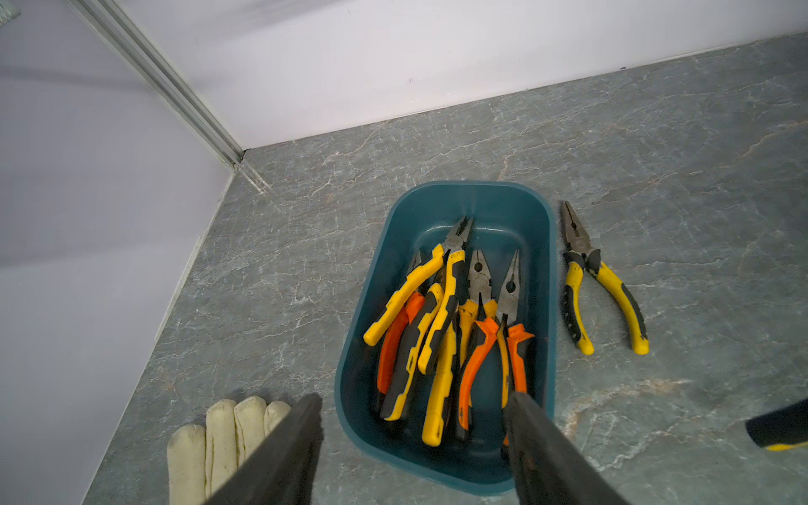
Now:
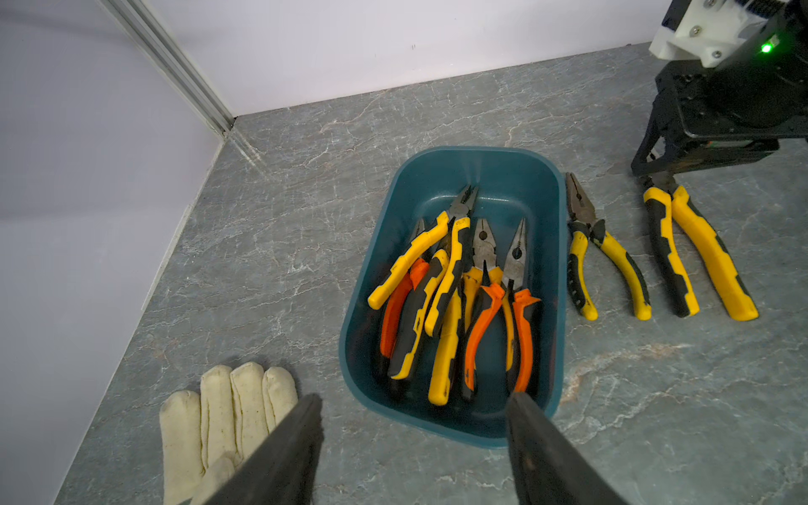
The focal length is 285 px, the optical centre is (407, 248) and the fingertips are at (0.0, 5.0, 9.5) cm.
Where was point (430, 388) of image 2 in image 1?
[424, 428]
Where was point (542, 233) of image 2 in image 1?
[536, 264]
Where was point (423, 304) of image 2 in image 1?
[417, 341]
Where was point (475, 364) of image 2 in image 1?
[470, 401]
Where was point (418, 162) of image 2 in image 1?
[414, 195]
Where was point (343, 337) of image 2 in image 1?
[339, 373]
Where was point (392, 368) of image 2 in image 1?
[384, 409]
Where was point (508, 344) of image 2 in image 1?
[503, 380]
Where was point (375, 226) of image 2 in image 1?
[373, 257]
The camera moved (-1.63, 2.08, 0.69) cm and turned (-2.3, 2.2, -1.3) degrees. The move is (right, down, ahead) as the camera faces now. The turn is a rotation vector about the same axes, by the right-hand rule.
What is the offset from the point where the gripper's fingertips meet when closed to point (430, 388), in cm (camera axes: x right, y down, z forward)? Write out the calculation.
Same point in image 1: (424, 428)
Lens distortion: small, but non-square pixels can throw off triangulation
Estimated depth: about 21.9 cm
Right of the camera: about 1.8 cm
Down from the camera: about 10.1 cm
From the fingertips = (right, down, depth) - fingertips = (1.8, 10.1, 21.9) - (0.0, 5.0, 9.5) = (1.8, 5.1, 12.4) cm
Would the fingertips close on that exact spot? no
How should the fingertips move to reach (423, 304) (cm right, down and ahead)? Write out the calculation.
Same point in image 1: (417, 341)
Lens distortion: small, but non-square pixels can throw off triangulation
Estimated depth: about 24.1 cm
Right of the camera: about 1.3 cm
Down from the camera: about 4.4 cm
From the fingertips = (right, down, depth) - fingertips = (1.3, 4.4, 24.1) - (0.0, 5.0, 9.5) = (1.3, -0.6, 14.6) cm
Would the fingertips close on that exact spot? no
